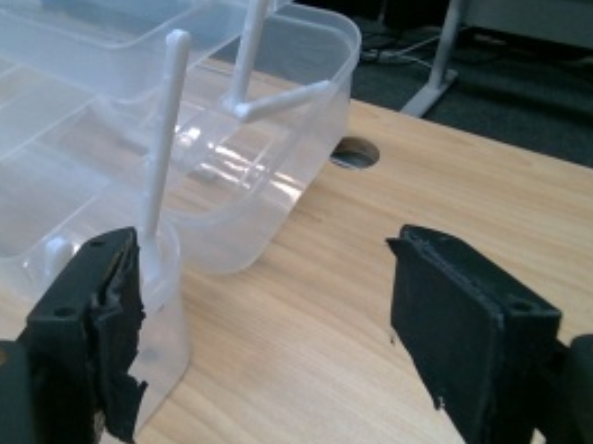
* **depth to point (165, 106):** 19.6 centimeters
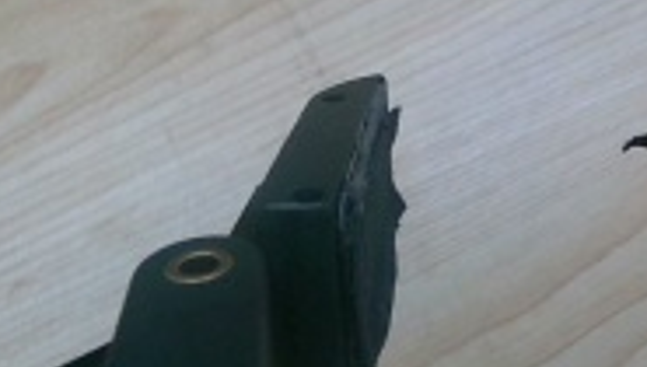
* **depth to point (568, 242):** 17.3 centimeters
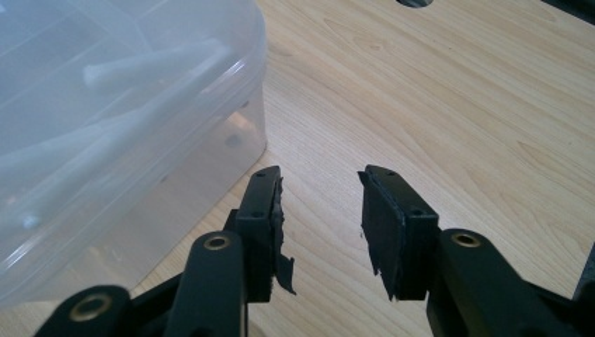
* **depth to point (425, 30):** 31.7 centimeters
